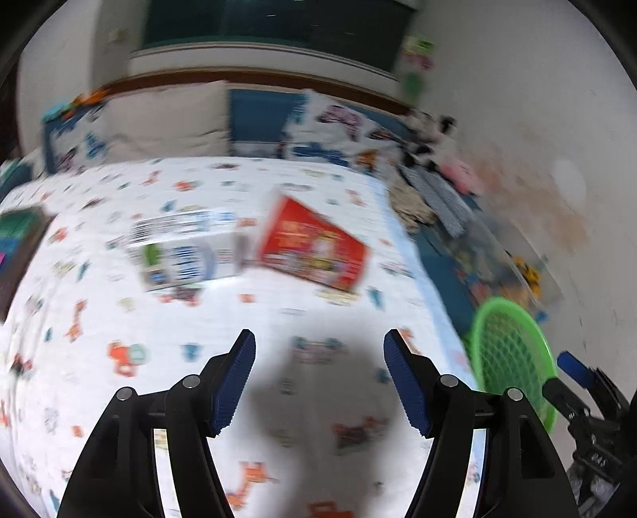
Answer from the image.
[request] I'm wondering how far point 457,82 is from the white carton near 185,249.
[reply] My estimate is 1585 mm.
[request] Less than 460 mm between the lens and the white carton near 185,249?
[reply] yep
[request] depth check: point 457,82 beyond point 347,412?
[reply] yep
